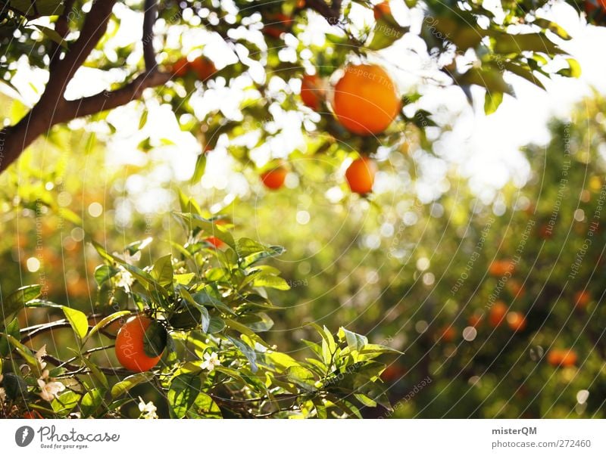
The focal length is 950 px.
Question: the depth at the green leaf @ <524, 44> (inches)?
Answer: 41.1 inches

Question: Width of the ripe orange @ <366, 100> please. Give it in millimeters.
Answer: 74 millimeters

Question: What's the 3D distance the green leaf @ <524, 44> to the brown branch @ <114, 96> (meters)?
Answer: 0.461 meters

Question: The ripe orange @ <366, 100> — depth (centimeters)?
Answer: 106.3 centimeters

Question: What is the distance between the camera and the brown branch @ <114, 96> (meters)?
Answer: 1.082 meters

